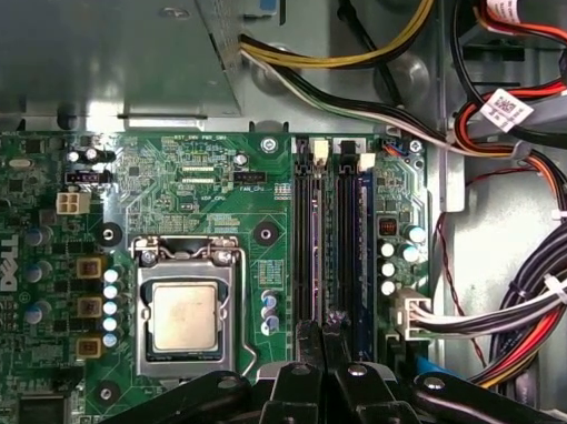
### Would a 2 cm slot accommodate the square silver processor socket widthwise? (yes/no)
no

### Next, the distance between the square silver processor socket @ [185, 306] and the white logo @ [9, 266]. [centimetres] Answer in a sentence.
distance from the square silver processor socket @ [185, 306] to the white logo @ [9, 266] is roughly 8.6 cm

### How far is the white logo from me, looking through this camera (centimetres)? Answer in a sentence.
The white logo sits 20.7 cm from the camera.

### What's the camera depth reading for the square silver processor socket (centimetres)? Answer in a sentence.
The camera sees the square silver processor socket at a depth of 20.5 cm.

